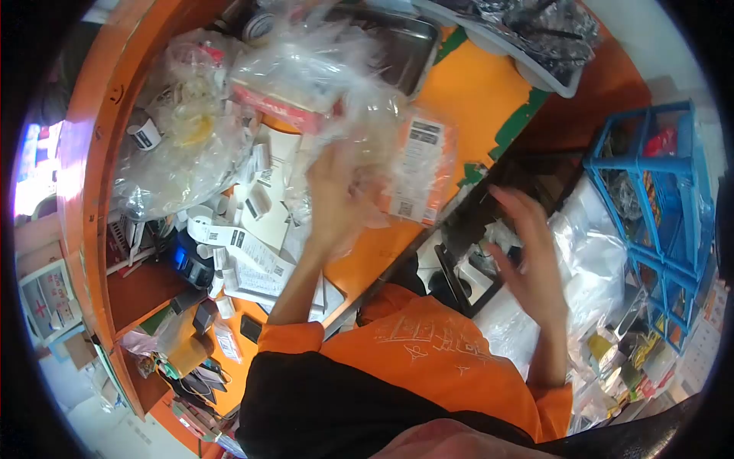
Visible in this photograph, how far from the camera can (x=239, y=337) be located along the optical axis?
1.833 feet

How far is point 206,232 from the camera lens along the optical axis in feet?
1.390

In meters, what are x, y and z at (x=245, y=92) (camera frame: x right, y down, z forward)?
(-0.206, -0.219, 0.283)

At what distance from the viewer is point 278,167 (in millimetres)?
449

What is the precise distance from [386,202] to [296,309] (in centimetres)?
22.3

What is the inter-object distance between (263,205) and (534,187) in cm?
98.2

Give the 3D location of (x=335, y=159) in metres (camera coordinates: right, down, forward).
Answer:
(-0.050, -0.089, 0.283)

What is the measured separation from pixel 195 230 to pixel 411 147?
47.9cm

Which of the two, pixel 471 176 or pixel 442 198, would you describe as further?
pixel 471 176

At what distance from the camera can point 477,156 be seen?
1.302 ft

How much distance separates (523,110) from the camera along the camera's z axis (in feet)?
1.201

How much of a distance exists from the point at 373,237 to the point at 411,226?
76 millimetres

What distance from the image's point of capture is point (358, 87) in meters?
0.269

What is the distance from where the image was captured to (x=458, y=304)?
23.96 inches

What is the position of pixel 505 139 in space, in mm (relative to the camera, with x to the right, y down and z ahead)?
(255, -178, 387)

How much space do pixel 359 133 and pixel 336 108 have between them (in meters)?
0.066

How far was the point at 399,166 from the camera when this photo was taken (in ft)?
1.163

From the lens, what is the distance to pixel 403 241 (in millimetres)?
456

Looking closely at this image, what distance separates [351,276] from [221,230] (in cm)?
31.9
